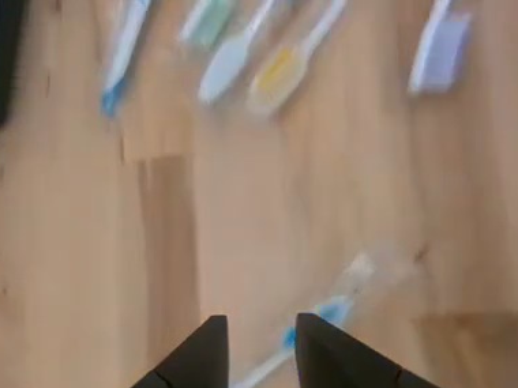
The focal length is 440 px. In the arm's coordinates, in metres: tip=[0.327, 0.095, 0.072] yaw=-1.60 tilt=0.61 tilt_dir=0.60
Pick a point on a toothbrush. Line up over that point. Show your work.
Toothbrush: pixel (278, 79)
Going straight down, the gripper lands at: (325, 318)
Offset right in the image ~ -0.017 m
Offset up in the image ~ 0.110 m
Image right, in the arm's axes = (cos(yaw), sin(yaw)) = (cos(-1.60), sin(-1.60)) = (-0.029, -1.000)
Image up, in the arm's axes = (-sin(yaw), cos(yaw)) = (1.000, -0.029)
Move = offset right * image right + offset up * image up = -0.017 * (-0.029, -1.000) + 0.110 * (1.000, -0.029) = (0.110, 0.014) m
New position = tip + move = (0.327, 0.095) + (0.110, 0.014) = (0.437, 0.109) m
Distance to move = sqrt(0.110**2 + 0.014**2) = 0.111 m
Lined up before the move (within 0.02 m)? 0.111 >= 0.02, so no
